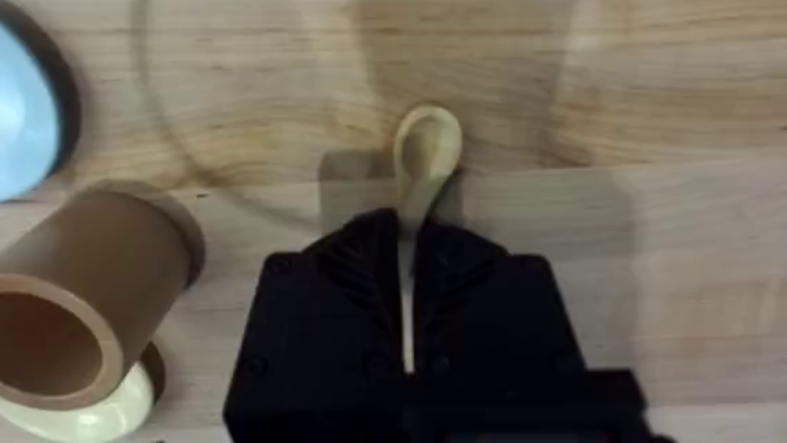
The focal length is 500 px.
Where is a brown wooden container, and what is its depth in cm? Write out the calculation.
Pixel: (66, 301)
Opposite edges: (23, 236), (127, 371)
Apparent size = sqrt((127 - 23)^2 + (371 - 236)^2) = 170 px
True size ≈ 5.7 cm
Depth = focal length * true size / apparent size = 500 * 5.7 / 170 = 16.8 cm
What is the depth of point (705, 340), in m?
0.237
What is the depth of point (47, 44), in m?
0.174
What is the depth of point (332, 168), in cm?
19.6
